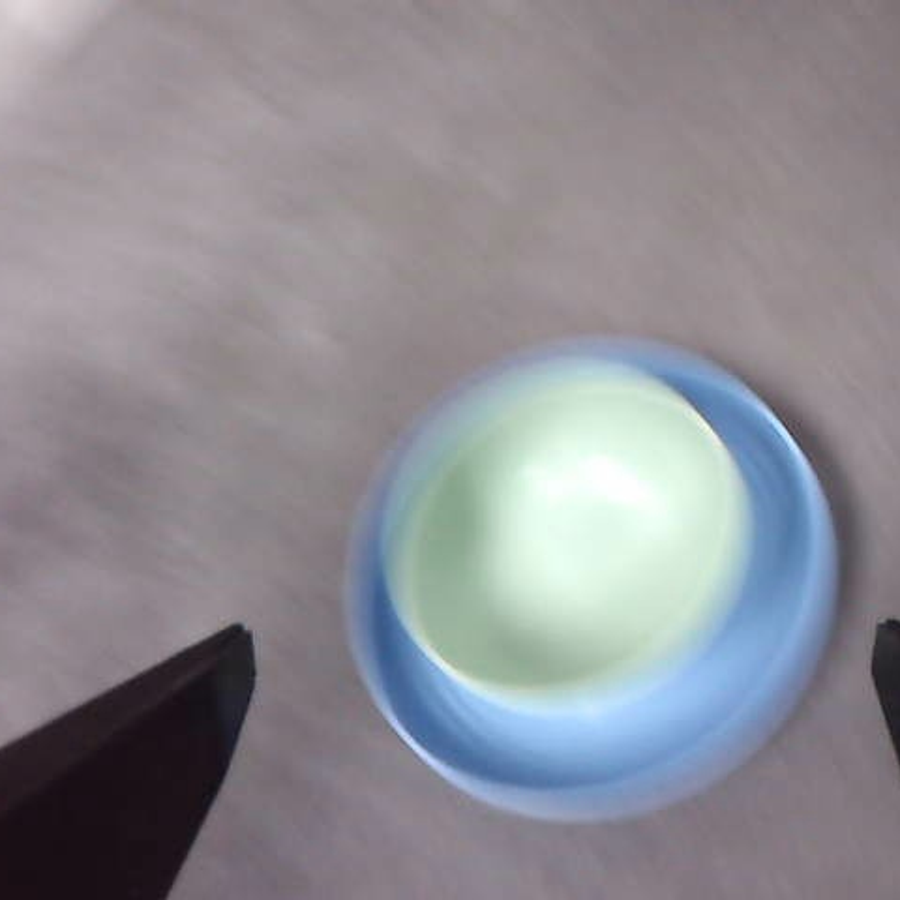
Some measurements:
Input: How far is the bowl @ (574,529) displaced sideways from the gripper fingers?
Output: Right 0.5 cm
Input: find the forward offset of the bowl @ (574,529) from the fingertips along the gripper's pointing direction
A) 23.7 cm
B) 78.5 cm
C) 142.7 cm
D) 43.2 cm
Output: A
